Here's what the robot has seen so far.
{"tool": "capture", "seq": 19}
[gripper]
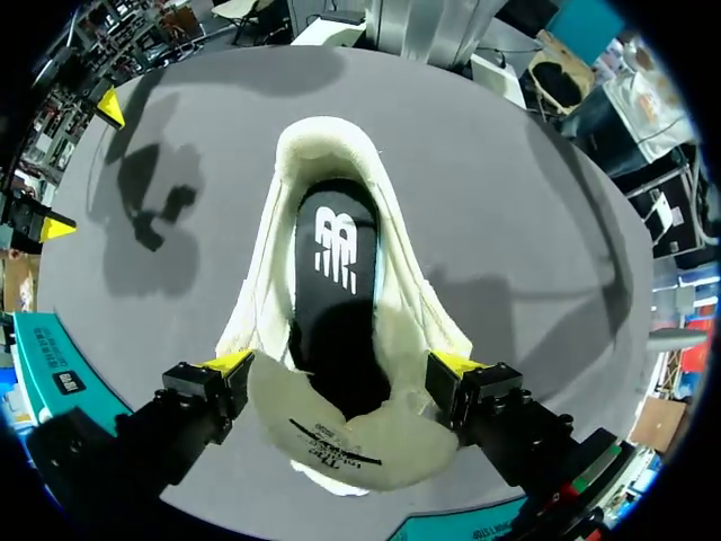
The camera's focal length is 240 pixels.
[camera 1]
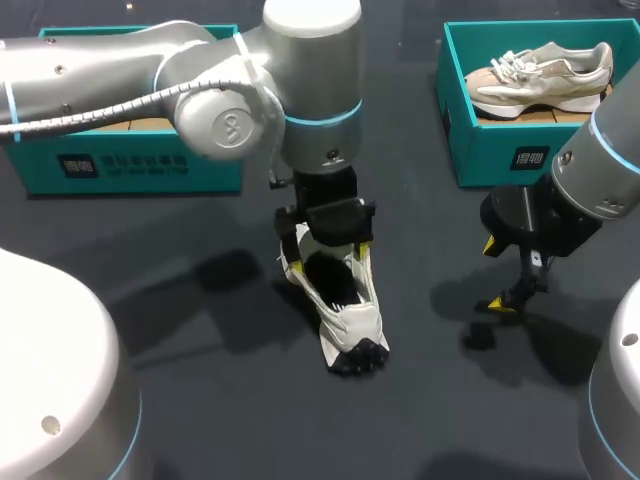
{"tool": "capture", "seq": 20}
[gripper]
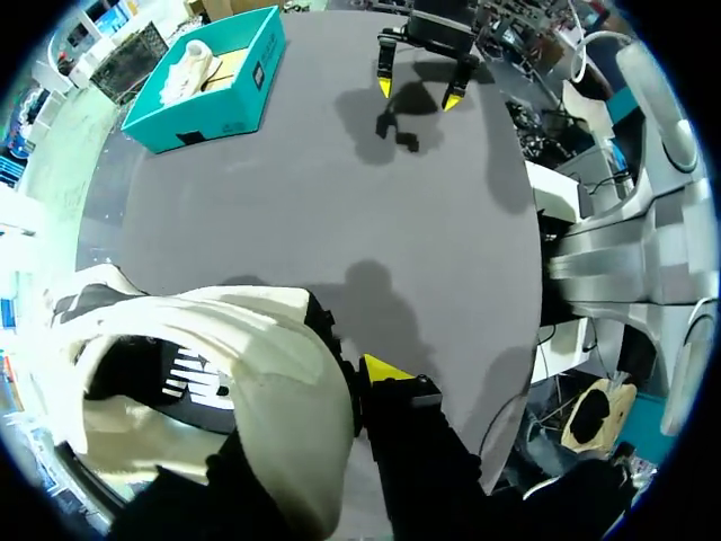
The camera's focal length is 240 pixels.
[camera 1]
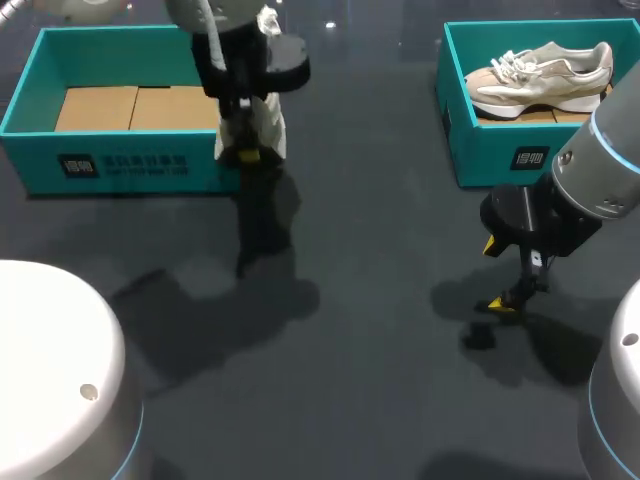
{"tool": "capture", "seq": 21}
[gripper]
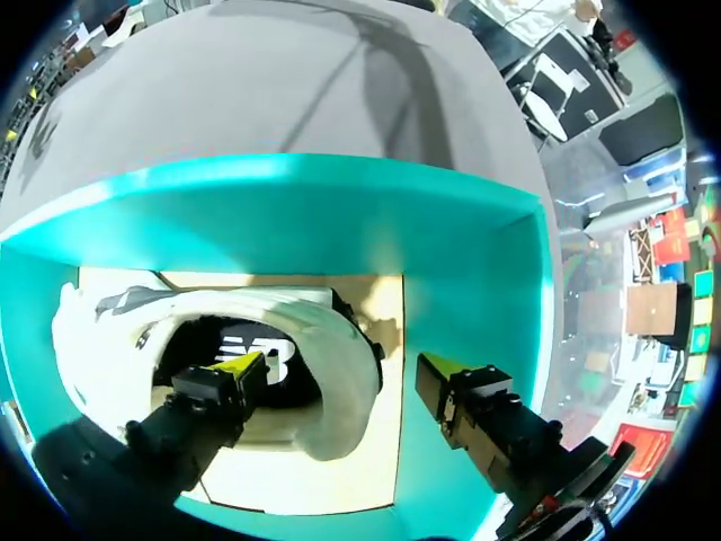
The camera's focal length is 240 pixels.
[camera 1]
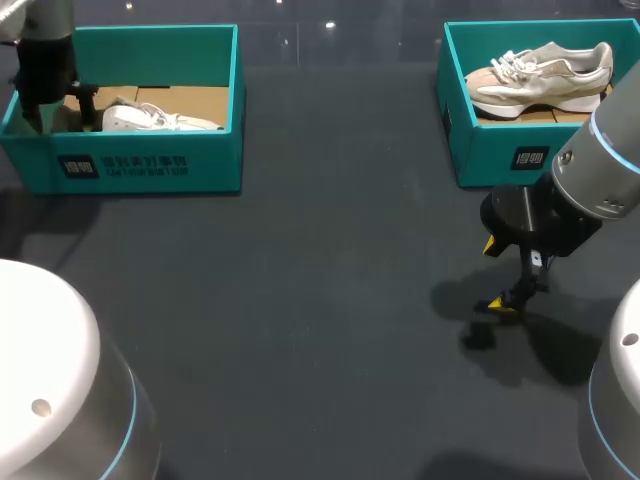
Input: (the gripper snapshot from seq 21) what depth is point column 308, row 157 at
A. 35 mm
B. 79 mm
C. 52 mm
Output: C
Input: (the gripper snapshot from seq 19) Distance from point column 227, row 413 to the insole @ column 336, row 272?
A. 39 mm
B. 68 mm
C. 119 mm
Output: C
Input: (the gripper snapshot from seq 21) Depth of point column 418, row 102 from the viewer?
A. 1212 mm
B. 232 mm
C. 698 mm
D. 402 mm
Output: B
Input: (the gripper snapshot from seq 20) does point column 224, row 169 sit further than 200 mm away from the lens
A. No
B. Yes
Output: B
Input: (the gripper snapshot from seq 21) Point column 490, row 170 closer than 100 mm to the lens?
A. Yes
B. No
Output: B
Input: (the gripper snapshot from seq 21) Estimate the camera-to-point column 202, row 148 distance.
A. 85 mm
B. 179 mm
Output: B
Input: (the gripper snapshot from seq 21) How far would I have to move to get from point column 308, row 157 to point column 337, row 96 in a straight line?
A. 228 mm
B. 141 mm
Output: A
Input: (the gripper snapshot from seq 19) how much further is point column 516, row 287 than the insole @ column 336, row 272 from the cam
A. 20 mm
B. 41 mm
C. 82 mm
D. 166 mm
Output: B
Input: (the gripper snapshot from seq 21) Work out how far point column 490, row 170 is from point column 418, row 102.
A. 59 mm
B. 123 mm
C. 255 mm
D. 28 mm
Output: B
